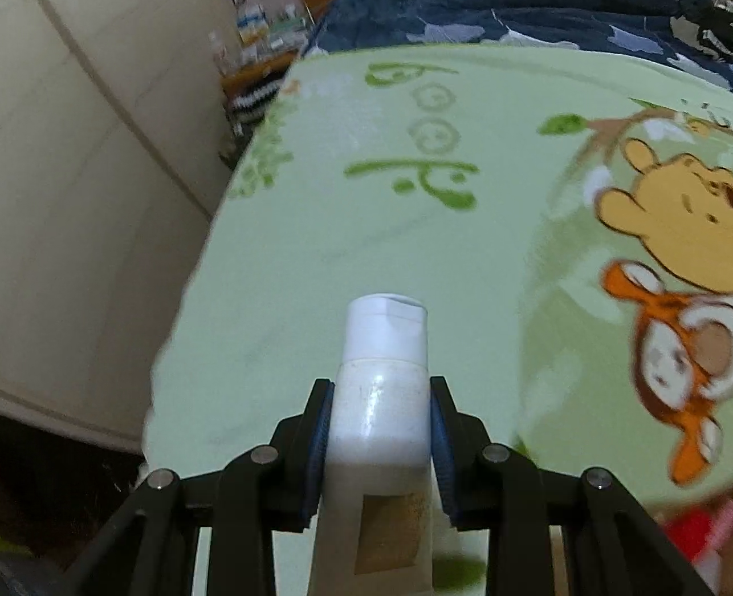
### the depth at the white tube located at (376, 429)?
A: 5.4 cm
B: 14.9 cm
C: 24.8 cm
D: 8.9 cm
D

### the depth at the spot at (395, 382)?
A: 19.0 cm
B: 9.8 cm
B

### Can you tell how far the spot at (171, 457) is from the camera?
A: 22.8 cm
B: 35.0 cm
B

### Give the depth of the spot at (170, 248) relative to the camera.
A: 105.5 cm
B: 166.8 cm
A

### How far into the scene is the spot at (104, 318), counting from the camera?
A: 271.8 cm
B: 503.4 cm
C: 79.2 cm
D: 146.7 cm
C

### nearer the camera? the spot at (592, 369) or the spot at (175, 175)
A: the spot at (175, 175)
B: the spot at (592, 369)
B

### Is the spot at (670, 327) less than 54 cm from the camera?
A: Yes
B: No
A

